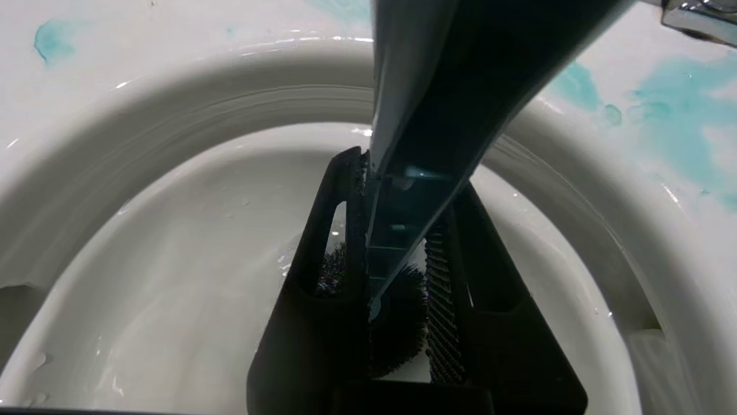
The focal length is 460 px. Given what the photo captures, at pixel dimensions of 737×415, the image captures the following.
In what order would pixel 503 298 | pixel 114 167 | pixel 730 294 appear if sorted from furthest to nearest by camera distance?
pixel 114 167 > pixel 730 294 > pixel 503 298

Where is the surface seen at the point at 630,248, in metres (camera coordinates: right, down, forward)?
(0.094, 0.015, 0.172)

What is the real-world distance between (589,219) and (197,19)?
171mm

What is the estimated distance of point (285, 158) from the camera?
0.232 metres

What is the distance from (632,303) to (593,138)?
66 millimetres

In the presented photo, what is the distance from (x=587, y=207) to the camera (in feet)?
0.586

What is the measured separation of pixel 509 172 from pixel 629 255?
0.173 feet

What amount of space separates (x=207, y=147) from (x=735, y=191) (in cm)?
21.4

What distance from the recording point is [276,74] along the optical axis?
0.621 ft

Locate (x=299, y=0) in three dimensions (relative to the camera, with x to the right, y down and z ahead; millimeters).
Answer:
(-27, -82, 181)

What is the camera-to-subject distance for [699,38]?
0.571 ft

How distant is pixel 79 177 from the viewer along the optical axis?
19.4 cm

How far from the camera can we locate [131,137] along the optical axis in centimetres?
19.4

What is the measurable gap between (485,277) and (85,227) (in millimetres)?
202

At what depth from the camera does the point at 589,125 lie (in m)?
0.169

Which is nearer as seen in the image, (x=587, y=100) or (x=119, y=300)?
(x=587, y=100)

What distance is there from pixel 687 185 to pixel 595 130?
0.117ft

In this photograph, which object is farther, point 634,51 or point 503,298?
point 634,51

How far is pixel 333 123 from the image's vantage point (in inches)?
8.66

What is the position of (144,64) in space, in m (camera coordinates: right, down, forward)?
(-0.087, -0.056, 0.177)

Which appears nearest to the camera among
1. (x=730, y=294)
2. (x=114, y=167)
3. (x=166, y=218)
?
(x=730, y=294)

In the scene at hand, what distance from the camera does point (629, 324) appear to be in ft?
0.622

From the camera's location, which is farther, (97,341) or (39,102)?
(97,341)
